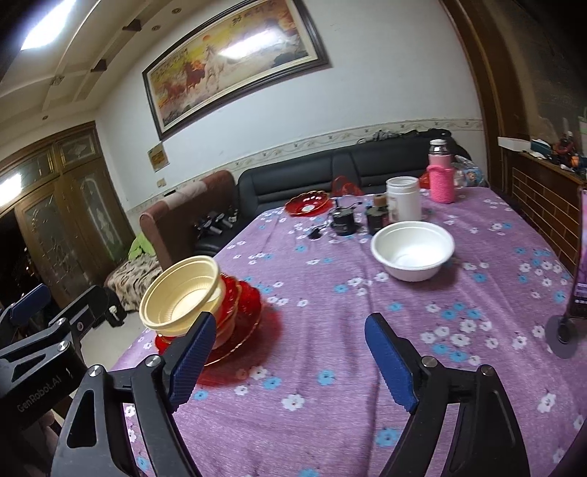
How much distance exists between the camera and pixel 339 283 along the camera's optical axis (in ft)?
1.323

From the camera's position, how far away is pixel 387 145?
136.4 cm

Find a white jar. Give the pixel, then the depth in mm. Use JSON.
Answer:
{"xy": [403, 198], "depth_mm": 473}

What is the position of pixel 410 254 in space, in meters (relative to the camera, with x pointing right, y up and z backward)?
(0.238, -0.001, -0.399)

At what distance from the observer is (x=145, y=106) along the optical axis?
1.836 metres

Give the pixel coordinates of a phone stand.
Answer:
[565, 330]

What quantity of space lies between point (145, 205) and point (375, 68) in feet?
10.251

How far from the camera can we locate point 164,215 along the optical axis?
131.0 centimetres

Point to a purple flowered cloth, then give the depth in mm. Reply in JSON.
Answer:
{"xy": [330, 294], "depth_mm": 386}

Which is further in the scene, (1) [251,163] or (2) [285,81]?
(1) [251,163]

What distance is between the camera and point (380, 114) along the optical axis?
139.8 cm

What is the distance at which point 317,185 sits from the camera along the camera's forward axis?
1.579m

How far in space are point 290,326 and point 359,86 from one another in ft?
5.874

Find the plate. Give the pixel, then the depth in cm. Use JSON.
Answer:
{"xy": [246, 327], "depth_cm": 30.1}

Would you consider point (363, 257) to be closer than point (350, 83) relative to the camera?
Yes

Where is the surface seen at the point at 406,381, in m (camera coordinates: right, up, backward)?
(0.042, -0.046, -0.064)

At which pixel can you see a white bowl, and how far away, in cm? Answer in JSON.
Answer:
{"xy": [413, 250], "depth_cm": 39.8}

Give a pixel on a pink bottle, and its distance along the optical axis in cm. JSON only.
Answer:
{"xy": [442, 176], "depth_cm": 50.0}

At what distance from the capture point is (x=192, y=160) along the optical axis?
2082 mm

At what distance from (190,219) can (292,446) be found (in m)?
1.585

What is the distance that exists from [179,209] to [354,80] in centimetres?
163.1

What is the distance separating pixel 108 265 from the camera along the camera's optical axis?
2.441 metres

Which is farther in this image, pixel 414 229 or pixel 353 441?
pixel 414 229
